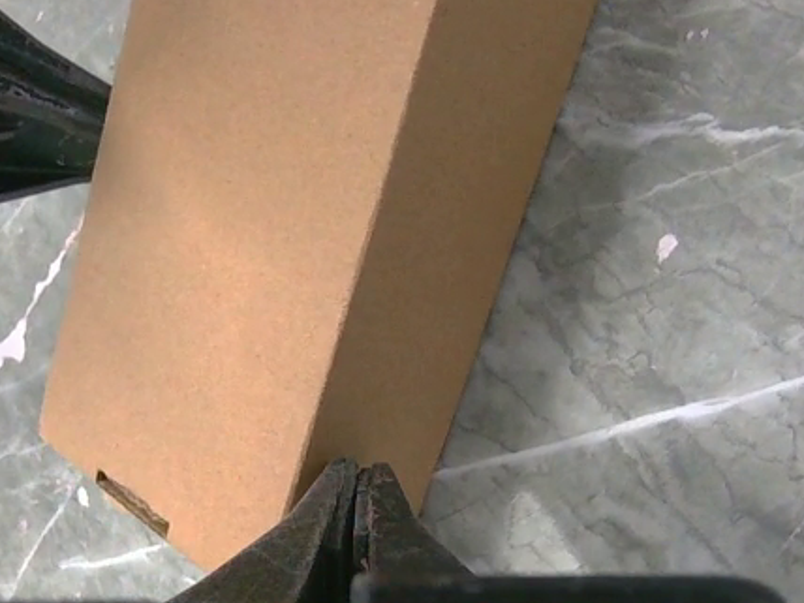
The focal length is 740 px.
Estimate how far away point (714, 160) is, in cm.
14.6
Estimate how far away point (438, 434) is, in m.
0.176
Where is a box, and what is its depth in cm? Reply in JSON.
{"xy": [331, 113], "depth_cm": 13.7}
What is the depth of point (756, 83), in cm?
14.2
